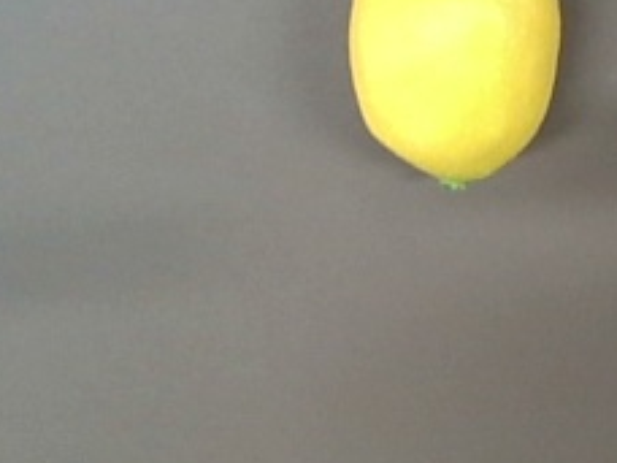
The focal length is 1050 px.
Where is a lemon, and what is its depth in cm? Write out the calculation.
Location: (453, 17)
Edges: (350, 40), (558, 40)
Size in the image = 558 - 350 = 208 px
True size ≈ 6.0 cm
Distance from the camera = focal length * true size / size in the image = 1050 * 6.0 / 208 = 30.3 cm
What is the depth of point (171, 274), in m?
0.376
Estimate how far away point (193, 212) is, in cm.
36.9
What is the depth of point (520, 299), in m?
0.375
